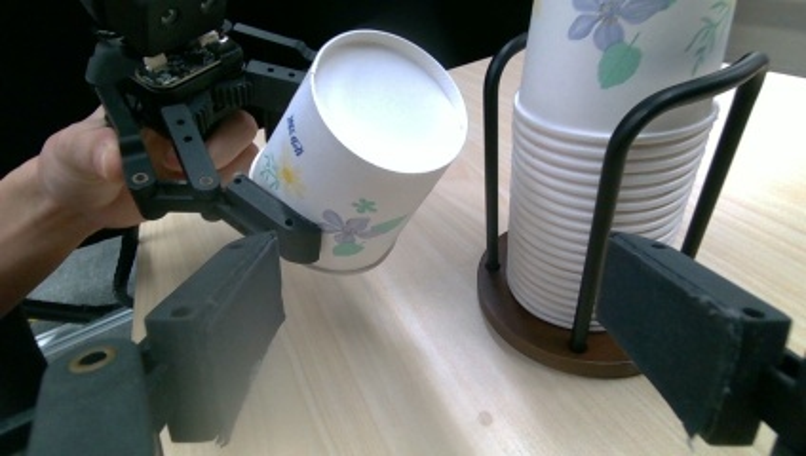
The camera is separated from the paper cup at (360, 152) by 12.3 centimeters.
For the paper cup at (360, 152), the width is 5.4 centimeters.
